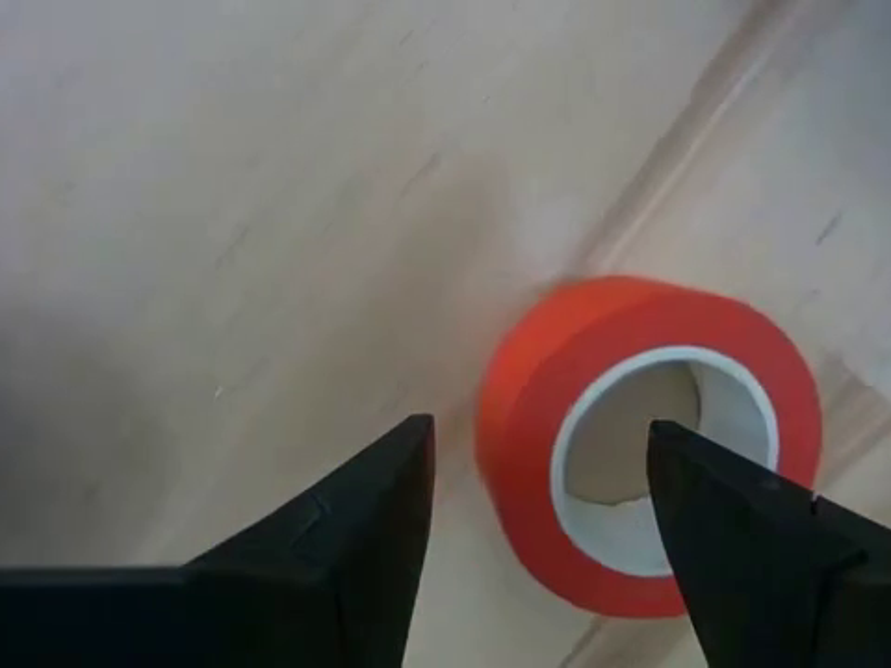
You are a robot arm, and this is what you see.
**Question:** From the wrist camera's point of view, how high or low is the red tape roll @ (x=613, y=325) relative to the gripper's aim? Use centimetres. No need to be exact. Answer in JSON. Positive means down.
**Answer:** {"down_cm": -2}

